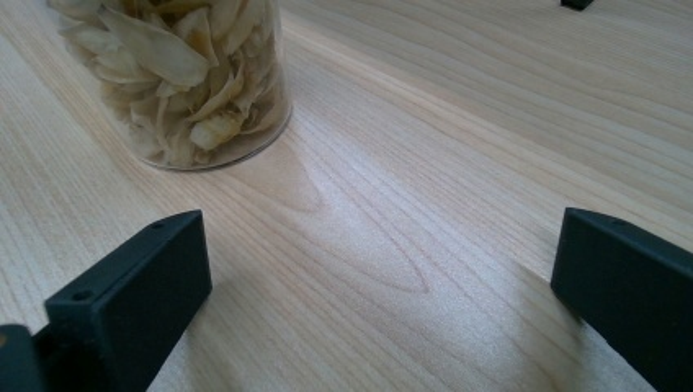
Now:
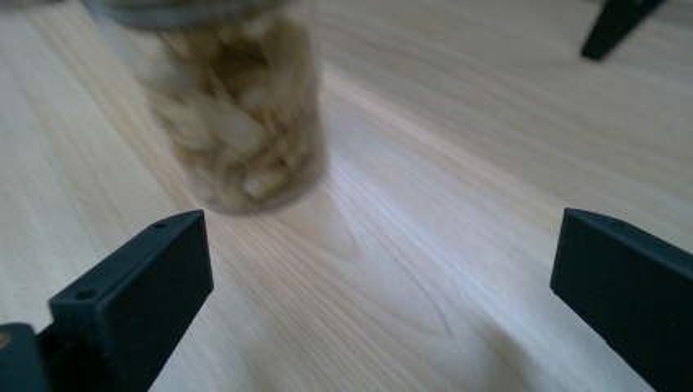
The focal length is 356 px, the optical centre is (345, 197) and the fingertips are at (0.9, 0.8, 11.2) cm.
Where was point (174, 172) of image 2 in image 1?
[111, 126]
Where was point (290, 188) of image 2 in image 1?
[245, 140]
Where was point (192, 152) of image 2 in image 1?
[126, 97]
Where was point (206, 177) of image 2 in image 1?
[148, 129]
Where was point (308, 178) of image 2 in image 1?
[266, 129]
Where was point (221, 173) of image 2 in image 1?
[163, 122]
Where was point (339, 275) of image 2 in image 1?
[302, 232]
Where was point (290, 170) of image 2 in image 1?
[243, 117]
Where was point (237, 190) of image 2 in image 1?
[185, 143]
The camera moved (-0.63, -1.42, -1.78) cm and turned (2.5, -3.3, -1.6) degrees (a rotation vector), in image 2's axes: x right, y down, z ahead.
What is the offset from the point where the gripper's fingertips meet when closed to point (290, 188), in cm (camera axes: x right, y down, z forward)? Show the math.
Same point in image 1: (245, 140)
Lens distortion: small
Without the rotation = (245, 140) rotated by (-2.5, 3.3, 1.6) degrees = (269, 154)
Shift in y = 154 − 188 = -34 px
Pixels from centre = 154 − 197 = -43 px
Depth = (focal length × move down − pixels from centre × move ahead) / shift = (356 × (-1.42) − (-43) × (-1.78)) / (-34) = (-505.52 − 76.54) / (-34) = -582.06 / (-34) = 17.1 cm
Right of the camera = (x − centre x) × depth / focal length = (290 − 345) × 17.1 / 356 = -2.6 cm
Down from the camera = (y − centre y) × depth / focal length = (188 − 197) × 17.1 / 356 = -0.4 cm
From the fingertips = (right, down, depth) − fingertips = (-2.6, -0.4, 17.1) − (0.9, 0.8, 11.2) = (-3.5, -1.2, 5.9) cm
Would closing now pinch that exact spot? no
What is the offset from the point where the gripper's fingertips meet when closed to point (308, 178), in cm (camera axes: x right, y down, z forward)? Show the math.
Same point in image 1: (266, 129)
Lens distortion: small
Without the rotation = (266, 129) rotated by (-2.5, 3.3, 1.6) degrees = (289, 144)
Shift in y = 144 − 178 = -34 px
Pixels from centre = 144 − 197 = -53 px
Depth = (focal length × move down − pixels from centre × move ahead) / shift = (356 × (-1.42) − (-53) × (-1.78)) / (-34) = (-505.52 − 94.34) / (-34) = -599.86 / (-34) = 17.6 cm
Right of the camera = (x − centre x) × depth / focal length = (308 − 345) × 17.6 / 356 = -1.8 cm
Down from the camera = (y − centre y) × depth / focal length = (178 − 197) × 17.6 / 356 = -0.9 cm
From the fingertips = (right, down, depth) − fingertips = (-1.8, -0.9, 17.6) − (0.9, 0.8, 11.2) = (-2.7, -1.7, 6.4) cm
Would closing now pinch that exact spot? no
